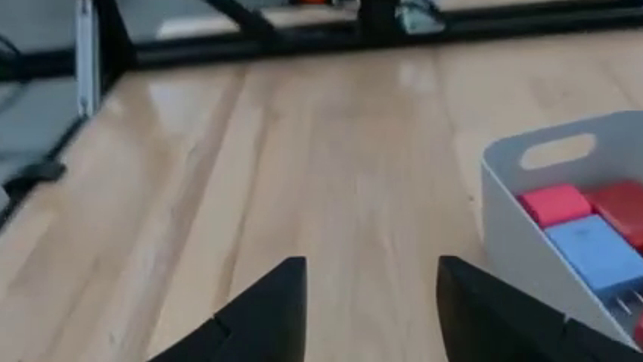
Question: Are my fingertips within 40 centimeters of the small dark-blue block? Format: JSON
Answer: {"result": true}

